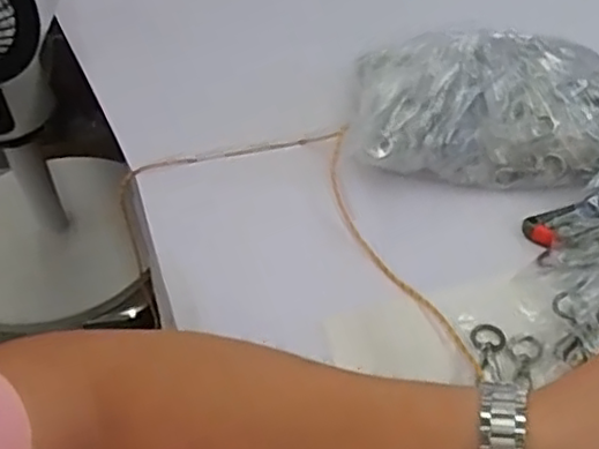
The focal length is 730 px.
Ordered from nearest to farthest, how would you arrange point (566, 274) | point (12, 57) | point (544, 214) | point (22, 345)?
point (22, 345), point (566, 274), point (544, 214), point (12, 57)

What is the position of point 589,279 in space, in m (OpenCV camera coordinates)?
(0.193, 0.037, 0.476)

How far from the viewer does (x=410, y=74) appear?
57.9cm

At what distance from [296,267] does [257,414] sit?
195mm

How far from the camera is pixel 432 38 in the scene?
60.0 cm

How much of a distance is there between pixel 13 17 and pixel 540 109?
1.519 feet

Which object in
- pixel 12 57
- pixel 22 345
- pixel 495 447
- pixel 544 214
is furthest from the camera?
pixel 12 57

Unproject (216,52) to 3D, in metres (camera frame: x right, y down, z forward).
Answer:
(-0.153, -0.324, 1.369)

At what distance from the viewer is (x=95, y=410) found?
352mm

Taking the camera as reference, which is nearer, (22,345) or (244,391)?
(244,391)

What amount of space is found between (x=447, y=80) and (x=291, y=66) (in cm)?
85.5

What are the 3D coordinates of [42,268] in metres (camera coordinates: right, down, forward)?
(-0.317, 0.052, 0.946)

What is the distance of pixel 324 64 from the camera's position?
139.0cm

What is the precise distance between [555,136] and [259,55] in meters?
0.893

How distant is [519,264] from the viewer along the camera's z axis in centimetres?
53.1

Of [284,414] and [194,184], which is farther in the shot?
[194,184]

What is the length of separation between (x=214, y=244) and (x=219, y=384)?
8.47 inches

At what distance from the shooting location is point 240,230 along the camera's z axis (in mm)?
560

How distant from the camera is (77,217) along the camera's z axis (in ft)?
3.072

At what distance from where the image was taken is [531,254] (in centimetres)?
53.7

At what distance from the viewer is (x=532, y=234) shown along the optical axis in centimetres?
53.6

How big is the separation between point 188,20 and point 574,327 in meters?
1.011

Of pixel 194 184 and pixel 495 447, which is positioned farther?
pixel 194 184
